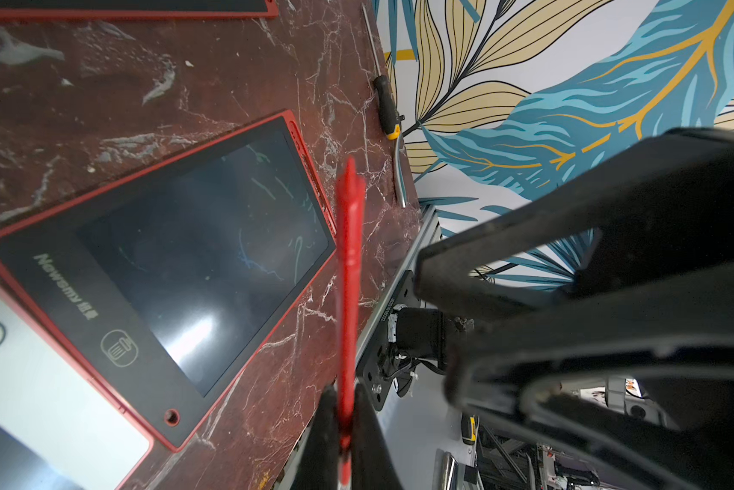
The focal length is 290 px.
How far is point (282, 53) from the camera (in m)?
0.281
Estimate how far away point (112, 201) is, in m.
0.157
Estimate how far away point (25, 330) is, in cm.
12.7
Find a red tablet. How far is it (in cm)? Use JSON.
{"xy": [163, 271], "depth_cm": 17.6}
